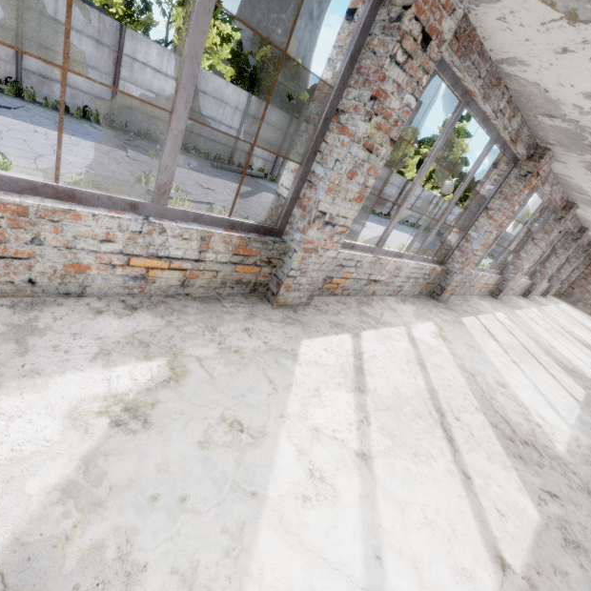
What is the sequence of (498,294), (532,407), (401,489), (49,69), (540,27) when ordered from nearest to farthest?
(401,489)
(540,27)
(532,407)
(498,294)
(49,69)

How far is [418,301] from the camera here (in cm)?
595

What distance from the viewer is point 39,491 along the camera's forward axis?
50.8 inches

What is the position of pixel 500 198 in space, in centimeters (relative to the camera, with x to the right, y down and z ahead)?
(380, -179, 568)

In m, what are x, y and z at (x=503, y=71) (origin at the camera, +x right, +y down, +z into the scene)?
(2.37, -2.55, 3.48)

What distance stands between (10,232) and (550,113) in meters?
5.80

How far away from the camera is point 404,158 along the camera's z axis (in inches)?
1338

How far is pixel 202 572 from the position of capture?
4.25ft

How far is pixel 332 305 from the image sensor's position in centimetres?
412

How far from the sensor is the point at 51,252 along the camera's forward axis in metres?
2.04

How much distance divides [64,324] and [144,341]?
511 mm

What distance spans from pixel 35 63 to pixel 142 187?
822 cm

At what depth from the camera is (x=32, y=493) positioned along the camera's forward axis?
128cm

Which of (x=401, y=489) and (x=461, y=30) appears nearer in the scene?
(x=401, y=489)

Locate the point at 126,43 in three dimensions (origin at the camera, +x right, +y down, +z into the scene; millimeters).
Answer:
(-6846, -10198, 12237)

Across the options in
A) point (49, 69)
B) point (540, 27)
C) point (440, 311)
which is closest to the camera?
point (540, 27)

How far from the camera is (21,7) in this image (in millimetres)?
10245

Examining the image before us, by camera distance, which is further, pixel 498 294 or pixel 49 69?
pixel 49 69

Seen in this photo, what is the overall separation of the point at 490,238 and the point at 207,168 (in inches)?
488

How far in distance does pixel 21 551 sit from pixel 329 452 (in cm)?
158

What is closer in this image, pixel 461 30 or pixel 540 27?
pixel 540 27

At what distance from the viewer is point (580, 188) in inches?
263

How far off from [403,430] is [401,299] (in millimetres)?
3351
